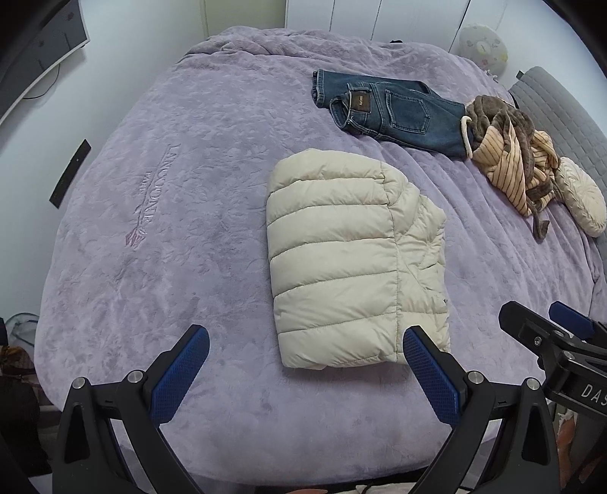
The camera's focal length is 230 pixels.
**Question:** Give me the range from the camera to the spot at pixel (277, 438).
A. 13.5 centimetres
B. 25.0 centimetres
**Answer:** B. 25.0 centimetres

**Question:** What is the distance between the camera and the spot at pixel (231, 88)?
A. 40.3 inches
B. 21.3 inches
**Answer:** B. 21.3 inches

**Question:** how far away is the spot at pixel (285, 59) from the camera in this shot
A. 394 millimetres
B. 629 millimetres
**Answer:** B. 629 millimetres

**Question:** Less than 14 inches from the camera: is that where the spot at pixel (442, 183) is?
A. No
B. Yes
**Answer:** A. No

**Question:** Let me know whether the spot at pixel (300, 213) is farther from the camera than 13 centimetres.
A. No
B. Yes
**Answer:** B. Yes

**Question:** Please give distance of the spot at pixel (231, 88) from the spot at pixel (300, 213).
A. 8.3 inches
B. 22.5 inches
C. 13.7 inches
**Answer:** B. 22.5 inches

